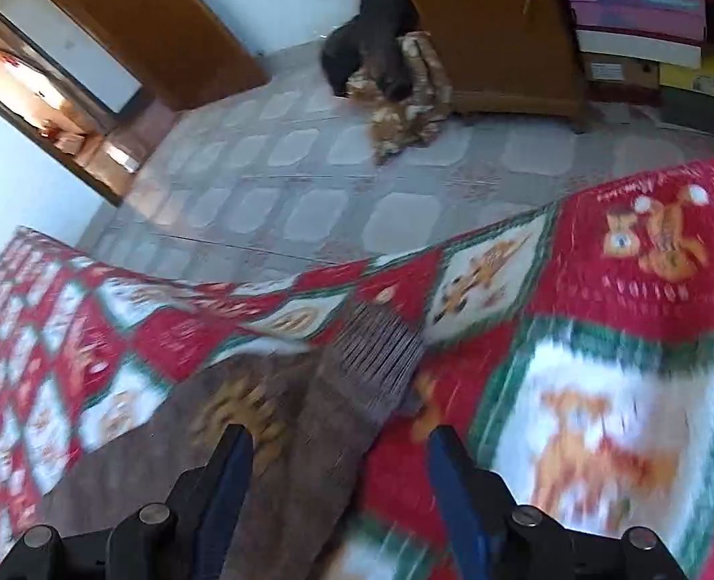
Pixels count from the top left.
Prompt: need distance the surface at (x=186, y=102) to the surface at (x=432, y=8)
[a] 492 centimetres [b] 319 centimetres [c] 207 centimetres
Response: [c]

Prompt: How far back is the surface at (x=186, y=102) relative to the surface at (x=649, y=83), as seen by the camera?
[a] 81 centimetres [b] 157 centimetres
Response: [b]

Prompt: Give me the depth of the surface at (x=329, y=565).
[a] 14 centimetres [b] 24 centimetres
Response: [a]

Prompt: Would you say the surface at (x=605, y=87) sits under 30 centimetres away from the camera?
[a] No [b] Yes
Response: [a]

